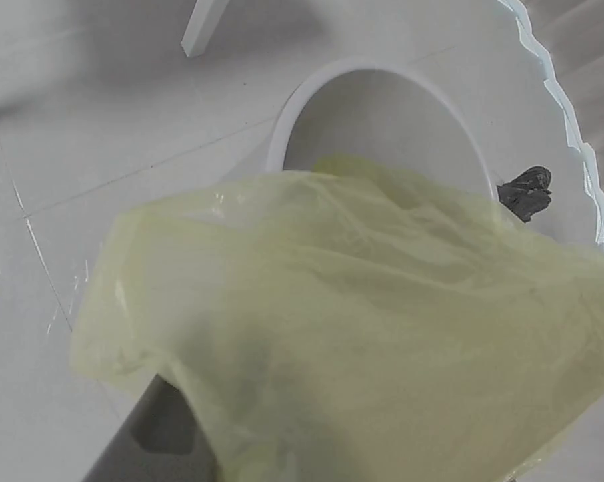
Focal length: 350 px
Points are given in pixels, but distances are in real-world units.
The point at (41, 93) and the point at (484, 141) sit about 850 mm from each other.
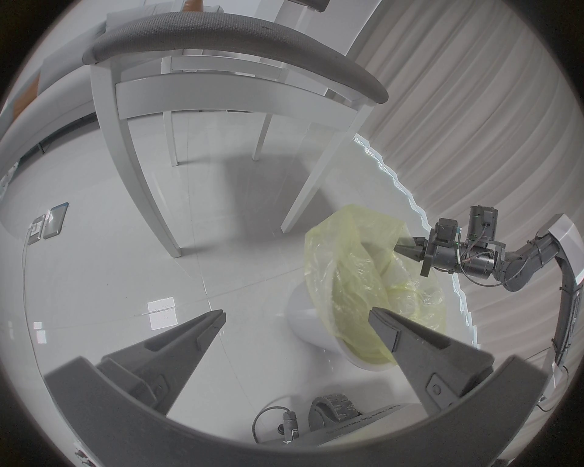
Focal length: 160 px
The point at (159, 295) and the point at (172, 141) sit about 479 mm from each other.
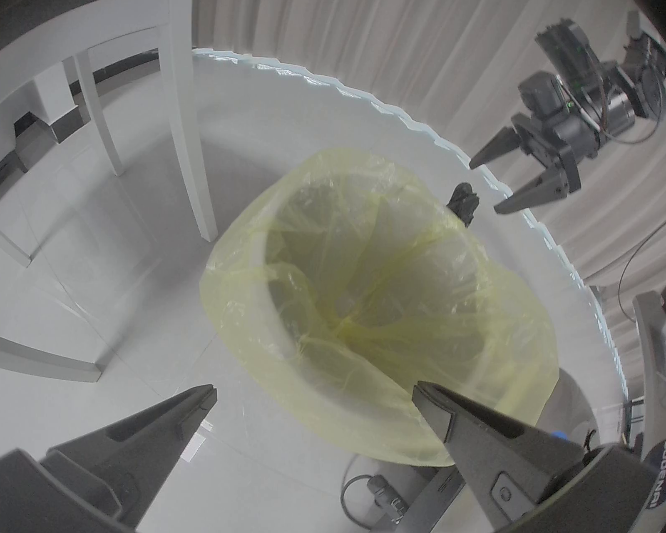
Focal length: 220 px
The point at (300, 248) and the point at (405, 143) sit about 960 mm from each other.
